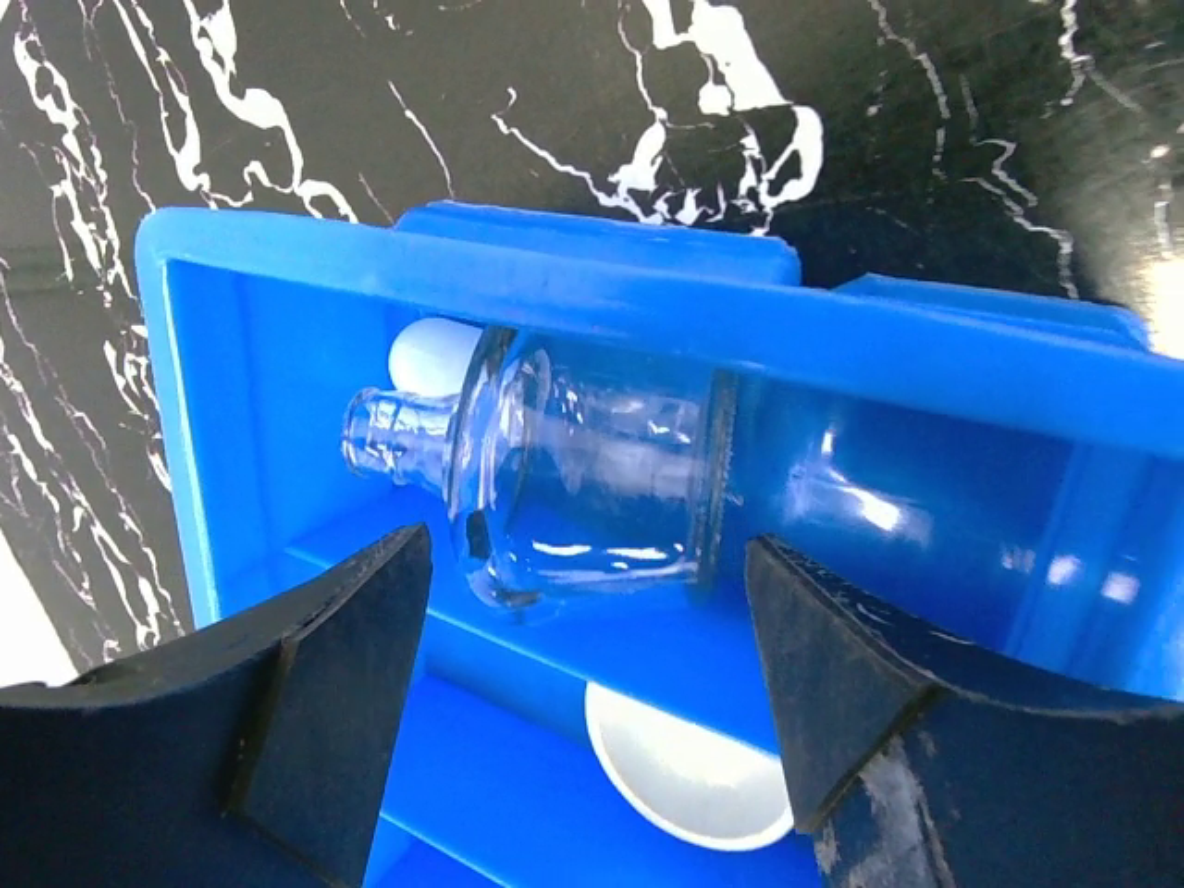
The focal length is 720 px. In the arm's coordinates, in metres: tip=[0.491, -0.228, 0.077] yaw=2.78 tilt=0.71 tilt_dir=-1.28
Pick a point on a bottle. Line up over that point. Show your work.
Bottle: pixel (574, 457)
Where the gripper would land: (614, 521)
Gap right in the image ≈ -0.010 m
Gap up in the image ≈ 0.013 m
Image right, in the arm's axes = (cos(yaw), sin(yaw)) = (cos(2.78), sin(2.78)) = (-0.935, 0.354)
Image up, in the arm's axes = (-sin(yaw), cos(yaw)) = (-0.354, -0.935)
Move = gap right * image right + gap up * image up = -0.010 * (-0.935, 0.354) + 0.013 * (-0.354, -0.935) = (0.005, -0.016) m
Target = tip + move = (0.491, -0.228) + (0.005, -0.016) = (0.496, -0.244) m
Distance to move = sqrt(0.005^2 + (-0.016)^2) = 0.017 m
Lined up already (within 0.02 m)? 0.017 < 0.02, so yes
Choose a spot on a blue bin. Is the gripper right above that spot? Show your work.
Blue bin: pixel (968, 448)
Where the gripper would land: (614, 521)
Gap right in the image ≈ 0.067 m
Gap up in the image ≈ 0.017 m
Image right, in the arm's axes = (cos(yaw), sin(yaw)) = (cos(2.78), sin(2.78)) = (-0.935, 0.354)
Image up, in the arm's axes = (-sin(yaw), cos(yaw)) = (-0.354, -0.935)
Move = gap right * image right + gap up * image up = 0.067 * (-0.935, 0.354) + 0.017 * (-0.354, -0.935) = (-0.069, 0.008) m
Target = tip + move = (0.491, -0.228) + (-0.069, 0.008) = (0.422, -0.220) m
Distance to move = sqrt((-0.069)^2 + 0.008^2) = 0.069 m
Lined up (within 0.02 m)? 0.069 >= 0.02, so no
